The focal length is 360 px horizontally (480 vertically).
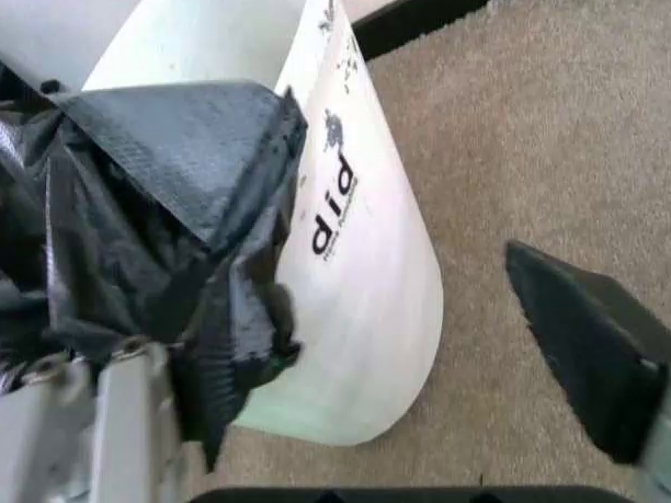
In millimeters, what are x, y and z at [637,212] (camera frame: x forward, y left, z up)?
(305, -263, 26)

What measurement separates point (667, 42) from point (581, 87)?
0.241 ft

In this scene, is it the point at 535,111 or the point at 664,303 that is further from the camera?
the point at 535,111

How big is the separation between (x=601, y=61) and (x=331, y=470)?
42.3 centimetres

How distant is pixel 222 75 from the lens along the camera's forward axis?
316 millimetres

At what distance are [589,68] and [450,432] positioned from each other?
320mm

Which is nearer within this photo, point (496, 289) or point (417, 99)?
point (496, 289)

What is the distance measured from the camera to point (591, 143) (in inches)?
13.58

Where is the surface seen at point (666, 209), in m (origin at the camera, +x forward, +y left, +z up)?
(0.296, -0.279, 0.026)

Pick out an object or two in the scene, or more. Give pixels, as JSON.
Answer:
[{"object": "trash bin", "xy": [362, 247]}, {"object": "garbage bag", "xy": [154, 214]}]

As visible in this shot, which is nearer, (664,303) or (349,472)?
(664,303)

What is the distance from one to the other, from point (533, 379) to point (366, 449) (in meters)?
0.158

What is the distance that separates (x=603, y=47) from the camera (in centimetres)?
37.2

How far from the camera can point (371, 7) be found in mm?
507

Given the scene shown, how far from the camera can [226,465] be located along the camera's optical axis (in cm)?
42.0

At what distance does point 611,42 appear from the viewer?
370mm

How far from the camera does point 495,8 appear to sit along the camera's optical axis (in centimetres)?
46.2

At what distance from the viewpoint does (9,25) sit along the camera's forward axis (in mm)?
588
